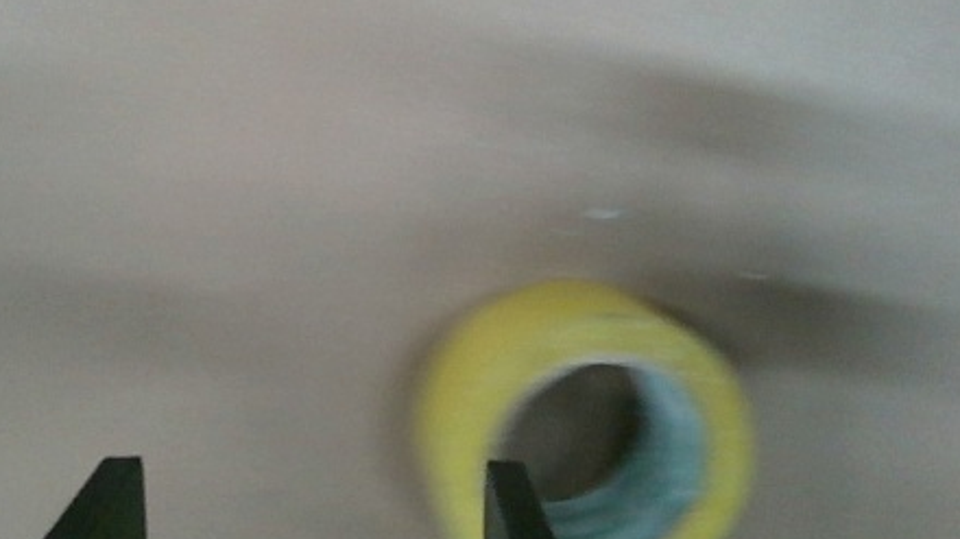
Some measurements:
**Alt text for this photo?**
Blurry yellow tape roll on a plain surface

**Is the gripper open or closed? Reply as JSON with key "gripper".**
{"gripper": "open"}

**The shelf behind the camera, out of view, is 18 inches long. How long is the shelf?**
18 inches

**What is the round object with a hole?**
It looks like a roll of yellow tape.

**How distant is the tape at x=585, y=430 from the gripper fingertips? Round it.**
Looks like 0.19 metres.

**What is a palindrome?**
A palindrome is a word or phrase that reads the same forwards and backwards.

